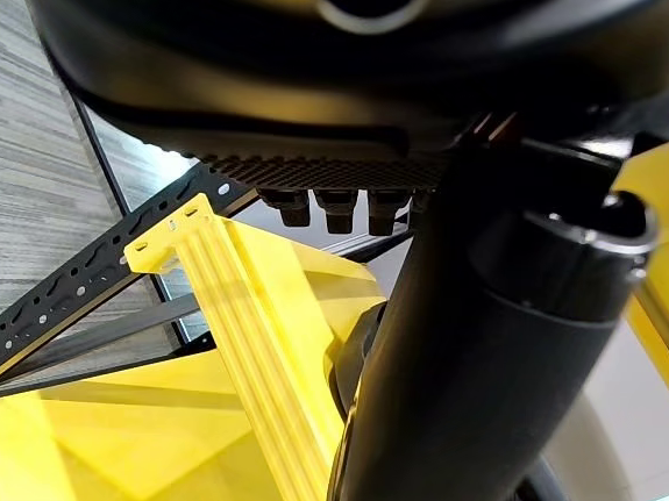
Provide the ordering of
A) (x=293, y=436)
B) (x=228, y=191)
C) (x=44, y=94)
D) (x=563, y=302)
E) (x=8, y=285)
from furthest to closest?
(x=44, y=94) → (x=8, y=285) → (x=228, y=191) → (x=293, y=436) → (x=563, y=302)

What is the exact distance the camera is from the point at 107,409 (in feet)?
1.753

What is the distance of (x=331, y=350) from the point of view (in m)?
0.314

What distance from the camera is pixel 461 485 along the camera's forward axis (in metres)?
0.062

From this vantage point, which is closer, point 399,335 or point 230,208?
point 399,335

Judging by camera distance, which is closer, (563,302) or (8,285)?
(563,302)

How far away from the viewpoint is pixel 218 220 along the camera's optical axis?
0.917 ft

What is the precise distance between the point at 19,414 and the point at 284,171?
0.542m

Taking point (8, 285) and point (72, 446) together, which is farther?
point (8, 285)

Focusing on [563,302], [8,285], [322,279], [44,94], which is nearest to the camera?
[563,302]

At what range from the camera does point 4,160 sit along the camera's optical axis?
2.517 feet

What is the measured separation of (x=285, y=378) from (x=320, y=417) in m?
0.037

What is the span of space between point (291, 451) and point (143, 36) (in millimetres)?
243

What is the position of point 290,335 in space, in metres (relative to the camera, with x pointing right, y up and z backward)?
(-0.031, -0.061, -0.258)

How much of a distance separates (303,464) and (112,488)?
0.409 metres

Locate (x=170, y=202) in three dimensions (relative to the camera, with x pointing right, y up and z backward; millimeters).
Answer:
(-137, 40, -312)

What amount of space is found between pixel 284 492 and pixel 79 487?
0.367 metres

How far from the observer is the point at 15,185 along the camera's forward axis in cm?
76.4

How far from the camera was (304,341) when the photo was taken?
27.4 centimetres

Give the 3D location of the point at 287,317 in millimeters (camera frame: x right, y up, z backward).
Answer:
(-34, -51, -268)

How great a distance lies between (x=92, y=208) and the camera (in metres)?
0.896

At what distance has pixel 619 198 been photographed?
0.045m

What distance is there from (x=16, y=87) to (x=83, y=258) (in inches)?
31.55
